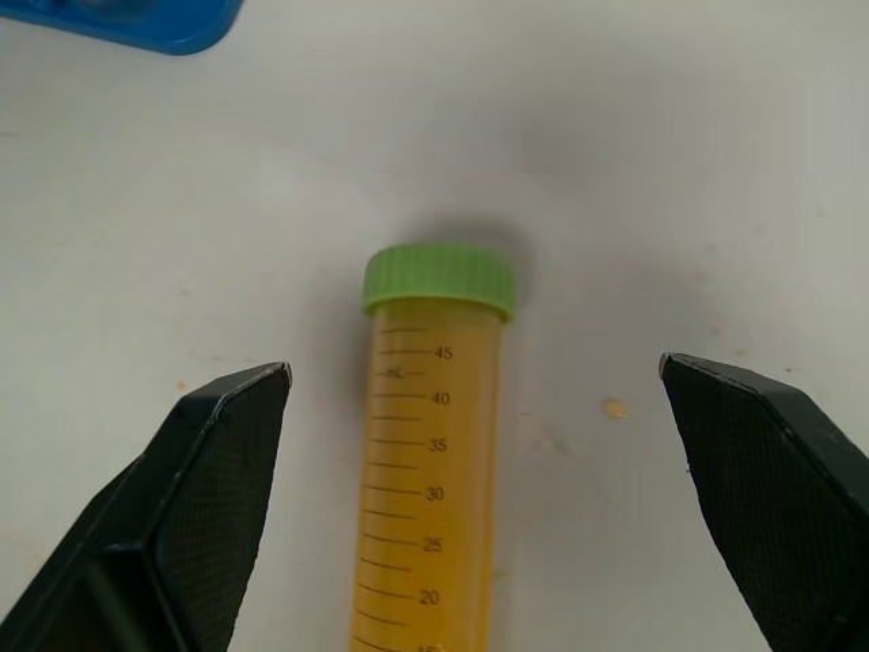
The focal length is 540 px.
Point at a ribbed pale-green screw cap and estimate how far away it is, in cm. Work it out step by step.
Position in the image: (444, 270)
Endpoints: (365, 275), (514, 283)
Apparent size = √((514 − 365)² + (283 − 275)²) = 149 px
Actual size ≈ 3.4 cm
Distance = focal length × actual size ÷ apparent size = 540 × 3.4 ÷ 149 = 12.3 cm
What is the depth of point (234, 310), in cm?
13.8
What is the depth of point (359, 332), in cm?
13.6
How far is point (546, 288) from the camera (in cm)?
13.6
